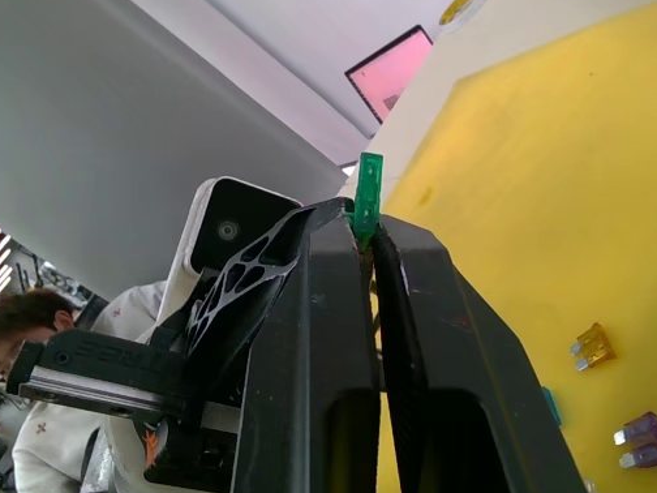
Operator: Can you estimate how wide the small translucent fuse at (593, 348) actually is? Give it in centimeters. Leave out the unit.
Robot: 1.7
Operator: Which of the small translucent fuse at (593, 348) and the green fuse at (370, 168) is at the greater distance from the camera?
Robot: small translucent fuse
